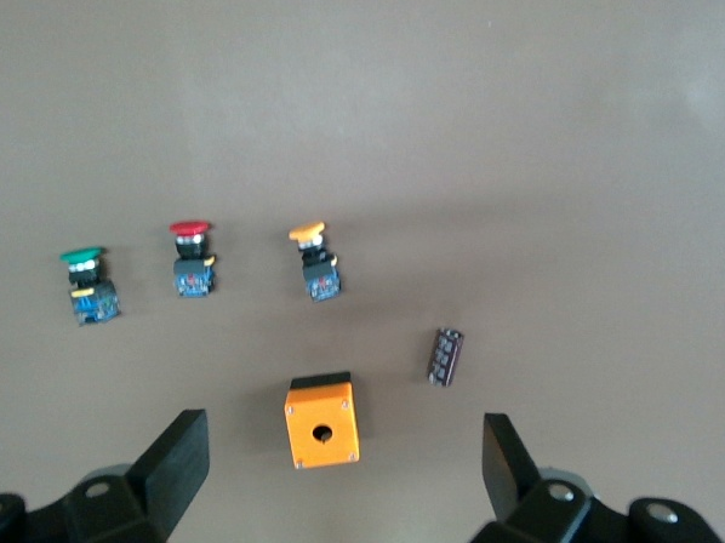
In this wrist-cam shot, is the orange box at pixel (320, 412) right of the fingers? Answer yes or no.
no
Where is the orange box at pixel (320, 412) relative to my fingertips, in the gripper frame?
0.051 metres to the left, 0.147 metres down, 0.320 metres forward
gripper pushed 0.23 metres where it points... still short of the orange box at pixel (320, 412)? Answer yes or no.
yes
